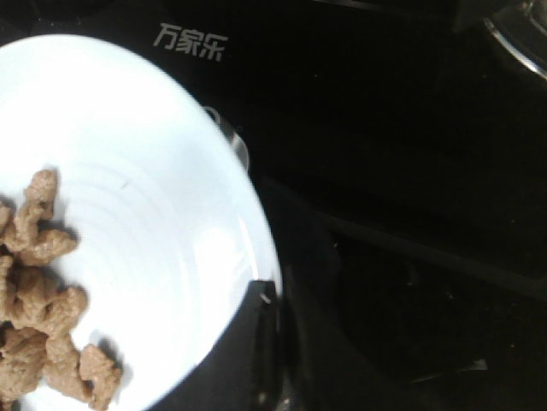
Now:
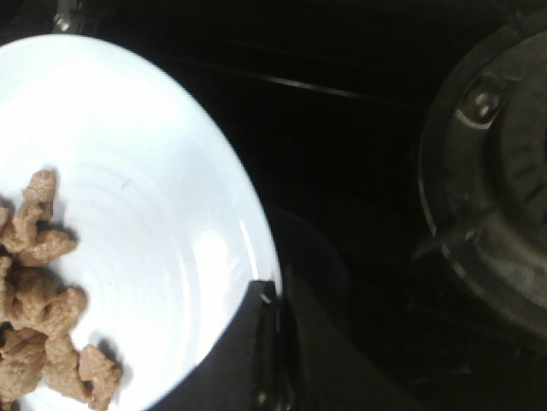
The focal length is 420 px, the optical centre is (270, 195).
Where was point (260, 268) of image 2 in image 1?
moved
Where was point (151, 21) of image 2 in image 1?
out of view
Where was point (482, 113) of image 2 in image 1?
out of view
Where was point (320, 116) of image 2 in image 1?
out of view
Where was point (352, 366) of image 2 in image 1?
on the gripper
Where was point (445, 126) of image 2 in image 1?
out of view
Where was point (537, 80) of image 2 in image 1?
out of view
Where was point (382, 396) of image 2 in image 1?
on the gripper
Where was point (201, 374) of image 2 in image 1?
on the gripper
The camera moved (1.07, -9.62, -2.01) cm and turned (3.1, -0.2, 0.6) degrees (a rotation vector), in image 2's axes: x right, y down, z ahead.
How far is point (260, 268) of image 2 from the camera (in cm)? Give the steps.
Same point in image 1: it moved, so can't triangulate
Estimated depth: about 12.1 cm
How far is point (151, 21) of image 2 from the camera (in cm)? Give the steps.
Same point in image 1: out of view, so can't triangulate
Estimated depth: about 31.3 cm
